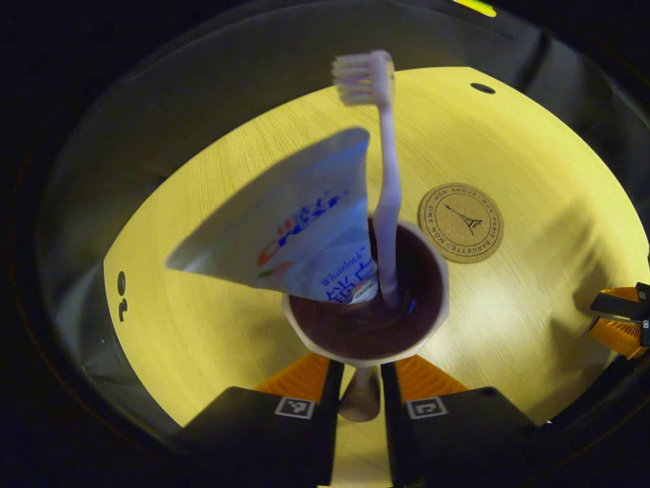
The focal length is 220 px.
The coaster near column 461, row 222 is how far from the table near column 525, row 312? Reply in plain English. Around 127 mm, point to point.
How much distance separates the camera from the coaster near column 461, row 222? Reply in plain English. Approximately 175 mm.
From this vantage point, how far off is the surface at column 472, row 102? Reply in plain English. Roughly 219 mm.
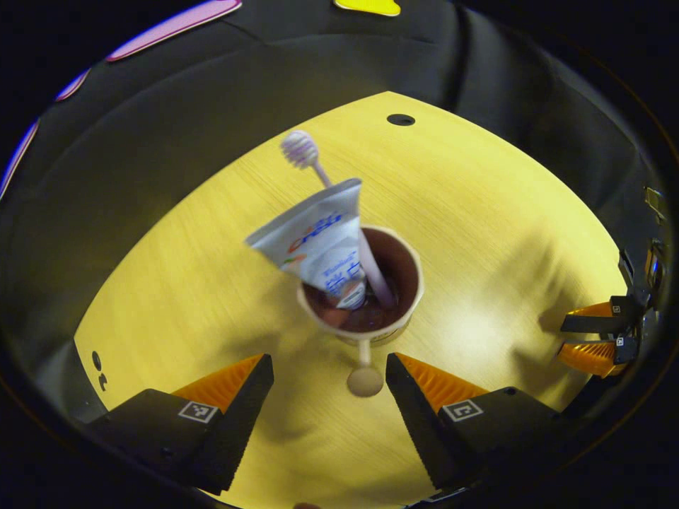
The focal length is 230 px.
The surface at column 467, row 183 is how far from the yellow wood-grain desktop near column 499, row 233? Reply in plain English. Around 94 mm, point to point.
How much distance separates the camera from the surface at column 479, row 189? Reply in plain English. Approximately 268 mm.
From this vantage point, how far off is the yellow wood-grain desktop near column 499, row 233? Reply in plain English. Roughly 239 mm.
